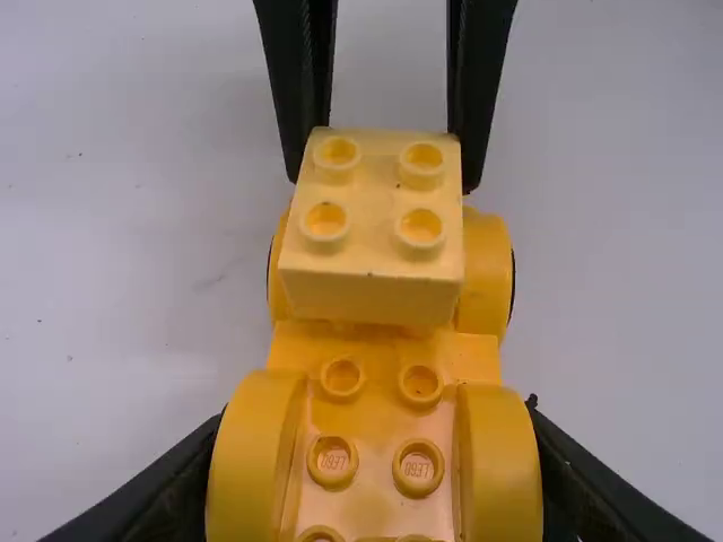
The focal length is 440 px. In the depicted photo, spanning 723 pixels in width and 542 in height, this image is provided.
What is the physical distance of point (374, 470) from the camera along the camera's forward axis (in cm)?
8.3

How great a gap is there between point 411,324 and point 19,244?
0.446ft

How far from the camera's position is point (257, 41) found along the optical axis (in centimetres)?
22.2

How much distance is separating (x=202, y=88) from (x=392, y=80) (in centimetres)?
8.6

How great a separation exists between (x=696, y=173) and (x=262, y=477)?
18.5 centimetres

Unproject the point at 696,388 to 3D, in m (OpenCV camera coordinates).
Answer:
(0.086, 0.030, 0.116)

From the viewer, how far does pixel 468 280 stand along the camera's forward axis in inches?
3.86

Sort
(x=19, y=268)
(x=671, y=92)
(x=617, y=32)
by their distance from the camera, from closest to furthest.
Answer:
(x=19, y=268) → (x=671, y=92) → (x=617, y=32)

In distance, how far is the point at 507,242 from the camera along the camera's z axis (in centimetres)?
10.2

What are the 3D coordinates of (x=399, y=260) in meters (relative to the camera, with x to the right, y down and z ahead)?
(0.005, -0.003, 0.078)

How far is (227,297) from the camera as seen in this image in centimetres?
13.2

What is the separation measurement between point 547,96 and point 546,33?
0.060 meters

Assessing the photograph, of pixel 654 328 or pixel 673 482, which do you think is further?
pixel 654 328

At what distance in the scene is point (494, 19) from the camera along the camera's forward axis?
82 mm

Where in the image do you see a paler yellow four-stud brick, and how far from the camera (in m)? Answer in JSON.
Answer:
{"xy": [373, 298], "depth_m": 0.082}

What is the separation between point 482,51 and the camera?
0.084 metres

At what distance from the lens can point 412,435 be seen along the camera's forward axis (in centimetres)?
8.6

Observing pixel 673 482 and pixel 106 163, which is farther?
pixel 106 163
